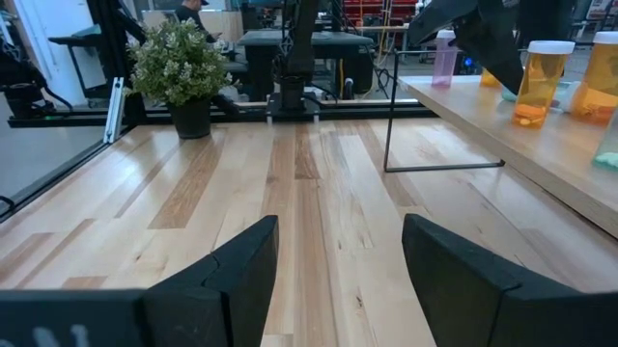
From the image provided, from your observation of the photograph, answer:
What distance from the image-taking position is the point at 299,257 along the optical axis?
12.95 inches

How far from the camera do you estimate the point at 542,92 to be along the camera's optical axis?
9.21 inches

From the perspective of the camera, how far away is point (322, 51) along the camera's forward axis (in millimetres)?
1101

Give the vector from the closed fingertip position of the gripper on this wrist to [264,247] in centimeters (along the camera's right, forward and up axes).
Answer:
(-2.4, -2.5, -0.1)

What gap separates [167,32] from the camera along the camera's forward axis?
1.766 feet

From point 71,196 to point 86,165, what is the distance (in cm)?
11.3

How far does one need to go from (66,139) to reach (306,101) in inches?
20.85

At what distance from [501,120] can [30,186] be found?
0.62 meters

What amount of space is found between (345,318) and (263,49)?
97.2 cm

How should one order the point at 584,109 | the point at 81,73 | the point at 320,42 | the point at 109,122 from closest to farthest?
the point at 584,109 < the point at 109,122 < the point at 320,42 < the point at 81,73

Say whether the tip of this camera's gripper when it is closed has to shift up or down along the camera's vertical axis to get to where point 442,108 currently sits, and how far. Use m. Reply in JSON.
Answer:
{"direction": "up", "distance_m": 0.084}

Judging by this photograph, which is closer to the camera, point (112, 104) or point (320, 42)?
point (112, 104)

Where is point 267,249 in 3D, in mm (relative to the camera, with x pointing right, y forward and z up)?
(-13, 87, -21)

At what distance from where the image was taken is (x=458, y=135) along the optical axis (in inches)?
25.49

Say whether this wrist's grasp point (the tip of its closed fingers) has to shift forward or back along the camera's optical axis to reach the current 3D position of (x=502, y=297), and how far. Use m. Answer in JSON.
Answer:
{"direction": "back", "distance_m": 0.052}

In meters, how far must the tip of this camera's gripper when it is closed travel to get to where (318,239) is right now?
0.25

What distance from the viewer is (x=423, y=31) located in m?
0.28

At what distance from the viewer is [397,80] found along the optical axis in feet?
1.41

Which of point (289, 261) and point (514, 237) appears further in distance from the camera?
point (514, 237)

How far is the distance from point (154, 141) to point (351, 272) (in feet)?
1.70

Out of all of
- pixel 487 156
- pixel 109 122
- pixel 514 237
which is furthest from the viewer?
pixel 109 122

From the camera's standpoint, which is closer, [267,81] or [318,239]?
[318,239]

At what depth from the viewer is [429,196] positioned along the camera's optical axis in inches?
17.19

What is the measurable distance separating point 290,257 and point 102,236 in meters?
0.23

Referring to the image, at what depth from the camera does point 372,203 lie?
420mm

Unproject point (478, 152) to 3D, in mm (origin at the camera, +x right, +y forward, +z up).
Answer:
(301, 566, 40)

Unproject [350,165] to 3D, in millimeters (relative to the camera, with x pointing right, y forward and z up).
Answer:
(62, 527, 15)
